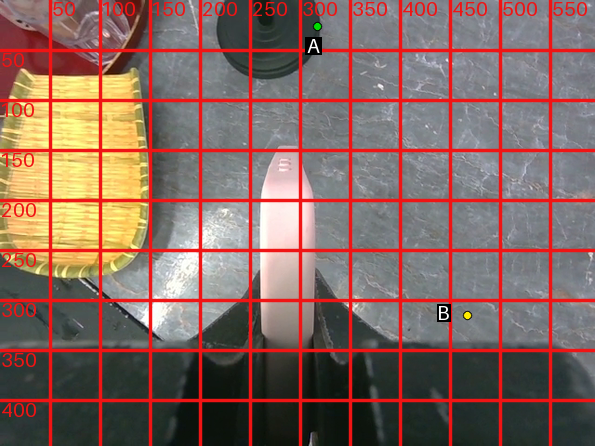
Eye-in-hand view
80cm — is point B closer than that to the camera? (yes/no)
Yes
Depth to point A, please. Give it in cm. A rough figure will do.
Roughly 38cm.
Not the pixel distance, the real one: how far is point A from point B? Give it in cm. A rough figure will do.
Straight line: 33cm.
